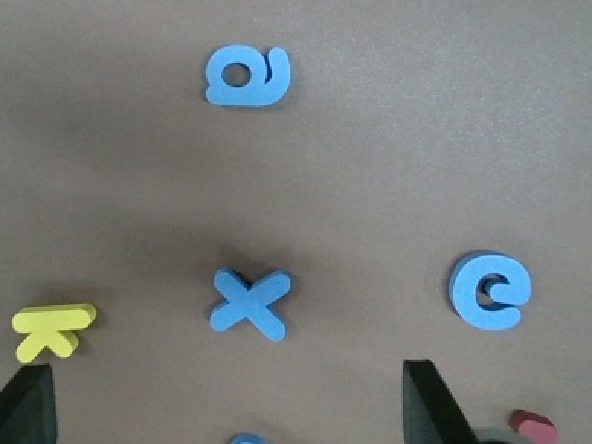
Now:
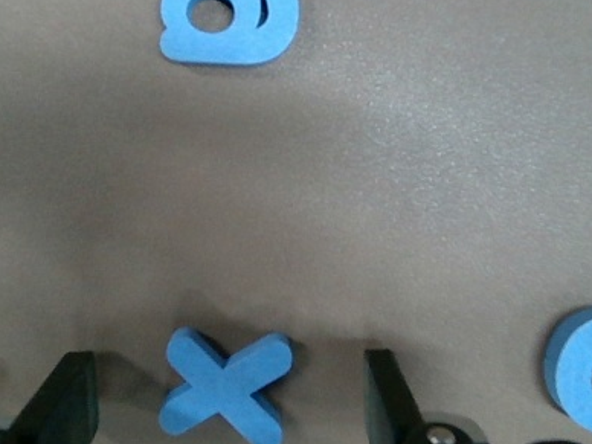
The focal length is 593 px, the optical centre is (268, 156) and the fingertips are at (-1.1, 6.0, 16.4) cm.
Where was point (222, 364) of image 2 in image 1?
[248, 288]
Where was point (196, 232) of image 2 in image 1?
[230, 208]
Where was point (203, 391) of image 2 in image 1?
[236, 305]
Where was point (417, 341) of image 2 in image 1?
[369, 273]
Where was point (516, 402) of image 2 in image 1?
[431, 311]
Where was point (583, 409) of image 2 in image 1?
[470, 313]
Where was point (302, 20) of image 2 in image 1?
[293, 76]
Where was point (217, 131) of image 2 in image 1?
[242, 146]
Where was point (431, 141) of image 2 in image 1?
[375, 149]
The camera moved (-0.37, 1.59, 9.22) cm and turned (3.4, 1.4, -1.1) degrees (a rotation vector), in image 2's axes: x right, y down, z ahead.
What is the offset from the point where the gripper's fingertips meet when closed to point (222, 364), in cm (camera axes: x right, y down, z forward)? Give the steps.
In image 1: (248, 288)
Lens distortion: small
With the camera's turn undone = (248, 288) rotated by (-3.4, -1.4, 1.1) degrees = (230, 325)
Parallax in y = 325 - 364 = -39 px
Pixels from centre = 325 - 156 = 169 px
Depth = (focal length × move down - pixels from centre × move ahead) / parallax = (593 × 1.59 - 169 × 9.22) / (-39) = (942.87 - 1558.18) / (-39) = -615.31 / (-39) = 15.8 cm
Right of the camera = (x - centre x) × depth / focal length = (222 - 268) × 15.8 / 593 = -1.2 cm
Down from the camera = (y - centre y) × depth / focal length = (364 - 156) × 15.8 / 593 = 5.5 cm
Offset = (right, down, depth) - fingertips = (-1.2, 5.5, 15.8) - (-1.1, 6.0, 16.4) = (-0.1, -0.5, -0.6) cm
Between the fingers? yes
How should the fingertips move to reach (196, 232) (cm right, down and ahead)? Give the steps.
In image 1: (230, 208)
Lens distortion: small
With the camera's turn undone = (230, 208) rotated by (-3.4, -1.4, 1.1) degrees = (214, 243)
Parallax in x = 214 - 196 = 18 px
Pixels from centre = 214 - 268 = -54 px
Depth = (focal length × move right - pixels from centre × move ahead) / parallax = (593 × (-0.37) - (-54) × 9.22) / 18 = (-219.41 - (-497.88)) / 18 = 278.47 / 18 = 15.5 cm
Right of the camera = (x - centre x) × depth / focal length = (196 - 268) × 15.5 / 593 = -1.9 cm
Down from the camera = (y - centre y) × depth / focal length = (232 - 156) × 15.5 / 593 = 2.0 cm
Offset = (right, down, depth) - fingertips = (-1.9, 2.0, 15.5) - (-1.1, 6.0, 16.4) = (-0.8, -4.0, -0.9) cm
Between the fingers? no
